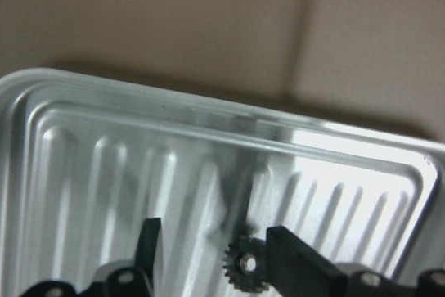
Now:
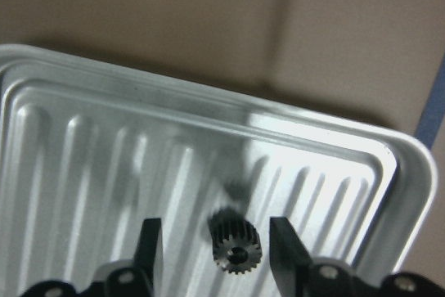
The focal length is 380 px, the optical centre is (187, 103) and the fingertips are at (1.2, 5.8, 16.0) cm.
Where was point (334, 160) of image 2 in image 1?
[372, 173]
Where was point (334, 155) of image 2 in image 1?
[372, 167]
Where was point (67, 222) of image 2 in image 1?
[96, 244]
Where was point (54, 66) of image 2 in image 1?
[78, 88]
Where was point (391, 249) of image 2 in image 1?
[433, 263]
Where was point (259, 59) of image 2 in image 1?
[284, 71]
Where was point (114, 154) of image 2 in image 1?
[142, 174]
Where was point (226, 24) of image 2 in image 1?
[249, 37]
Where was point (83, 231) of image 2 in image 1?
[112, 253]
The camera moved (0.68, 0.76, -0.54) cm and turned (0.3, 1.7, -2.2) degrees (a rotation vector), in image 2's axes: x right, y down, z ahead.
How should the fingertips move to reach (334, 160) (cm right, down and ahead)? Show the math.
Same point in image 1: (372, 173)
Lens distortion: small
Without the rotation = (372, 173) rotated by (-0.3, -1.7, 2.2) degrees = (356, 181)
Disparity in x = 356 − 334 = 22 px
Pixels from centre = 356 − 187 = 169 px
Depth = (focal length × move right − pixels from centre × move ahead) ÷ disparity = (380 × 0.68 − 169 × (-0.54)) ÷ 22 = (258.4 − (-91.26)) ÷ 22 = 349.66 ÷ 22 = 15.9 cm
Right of the camera = (x − centre x) × depth ÷ focal length = (334 − 187) × 15.9 ÷ 380 = 6.2 cm
Down from the camera = (y − centre y) × depth ÷ focal length = (160 − 103) × 15.9 ÷ 380 = 2.4 cm
Offset = (right, down, depth) − fingertips = (6.2, 2.4, 15.9) − (1.2, 5.8, 16.0) = (5.0, -3.4, -0.1) cm
Between the fingers? no
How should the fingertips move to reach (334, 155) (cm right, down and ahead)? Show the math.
Same point in image 1: (372, 167)
Lens distortion: small
Without the rotation = (372, 167) rotated by (-0.3, -1.7, 2.2) degrees = (356, 175)
Disparity in x = 356 − 334 = 22 px
Pixels from centre = 356 − 187 = 169 px
Depth = (focal length × move right − pixels from centre × move ahead) ÷ disparity = (380 × 0.68 − 169 × (-0.54)) ÷ 22 = (258.4 − (-91.26)) ÷ 22 = 349.66 ÷ 22 = 15.9 cm
Right of the camera = (x − centre x) × depth ÷ focal length = (334 − 187) × 15.9 ÷ 380 = 6.2 cm
Down from the camera = (y − centre y) × depth ÷ focal length = (155 − 103) × 15.9 ÷ 380 = 2.2 cm
Offset = (right, down, depth) − fingertips = (6.2, 2.2, 15.9) − (1.2, 5.8, 16.0) = (5.0, -3.6, -0.1) cm
Between the fingers? no
